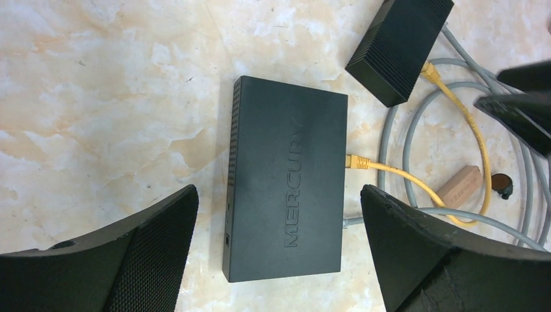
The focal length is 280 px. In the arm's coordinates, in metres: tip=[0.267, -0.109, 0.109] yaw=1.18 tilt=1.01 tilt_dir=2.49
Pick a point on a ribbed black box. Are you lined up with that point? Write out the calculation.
Ribbed black box: at (389, 58)
Where the gripper would land if lowered vertically: (244, 188)
Error right in the image ≈ 0.141 m
Error up in the image ≈ 0.125 m
Image right, in the arm's axes = (cos(yaw), sin(yaw)) = (cos(1.18), sin(1.18)) = (0.381, 0.925)
Image up, in the arm's axes = (-sin(yaw), cos(yaw)) = (-0.925, 0.381)
Move = error right * image right + error up * image up = 0.141 * (0.381, 0.925) + 0.125 * (-0.925, 0.381) = (-0.062, 0.178) m
Target = tip + move = (0.267, -0.109) + (-0.062, 0.178) = (0.205, 0.069) m
Length of the move = sqrt((-0.062)^2 + 0.178^2) = 0.188 m
Lined up (within 0.02 m)? 0.188 >= 0.02, so no
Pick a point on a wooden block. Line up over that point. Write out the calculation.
Wooden block: at (464, 184)
Where the gripper would land if lowered vertically: (244, 188)
Error right in the image ≈ 0.270 m
Error up in the image ≈ 0.002 m
Image right, in the arm's axes = (cos(yaw), sin(yaw)) = (cos(1.18), sin(1.18)) = (0.381, 0.925)
Image up, in the arm's axes = (-sin(yaw), cos(yaw)) = (-0.925, 0.381)
Move = error right * image right + error up * image up = 0.270 * (0.381, 0.925) + 0.002 * (-0.925, 0.381) = (0.101, 0.251) m
Target = tip + move = (0.267, -0.109) + (0.101, 0.251) = (0.368, 0.142) m
Length of the move = sqrt(0.101^2 + 0.251^2) = 0.271 m
Lined up before moving (within 0.02 m)? 0.271 >= 0.02, so no
